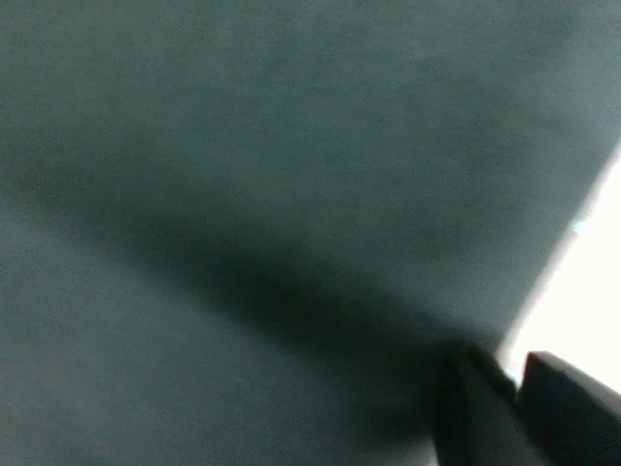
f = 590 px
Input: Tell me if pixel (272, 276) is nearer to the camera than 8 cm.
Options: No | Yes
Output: No
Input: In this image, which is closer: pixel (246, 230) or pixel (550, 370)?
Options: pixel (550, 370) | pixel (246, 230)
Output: pixel (550, 370)
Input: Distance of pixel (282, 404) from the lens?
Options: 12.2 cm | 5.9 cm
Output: 12.2 cm
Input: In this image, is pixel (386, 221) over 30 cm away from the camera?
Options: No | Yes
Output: No
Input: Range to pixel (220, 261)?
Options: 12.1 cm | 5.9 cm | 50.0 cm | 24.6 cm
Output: 12.1 cm
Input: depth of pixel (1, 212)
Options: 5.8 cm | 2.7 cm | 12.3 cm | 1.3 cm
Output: 12.3 cm
